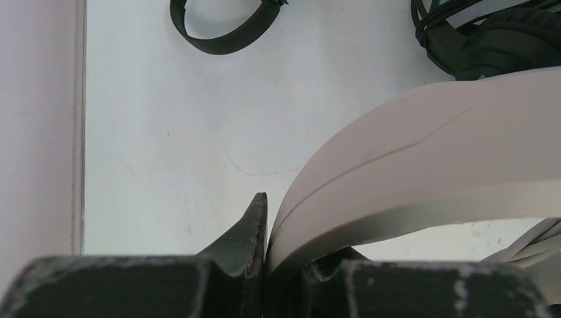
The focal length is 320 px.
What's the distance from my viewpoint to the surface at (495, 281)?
I'd estimate 3.3 centimetres.
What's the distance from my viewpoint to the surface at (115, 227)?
I'd estimate 43.9 centimetres.
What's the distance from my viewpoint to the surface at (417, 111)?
I'd estimate 6.4 centimetres.
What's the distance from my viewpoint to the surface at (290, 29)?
I'd estimate 38.9 centimetres.
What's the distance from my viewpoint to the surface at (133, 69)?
I'd estimate 45.3 centimetres.
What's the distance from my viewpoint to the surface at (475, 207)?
I'd estimate 5.3 centimetres.
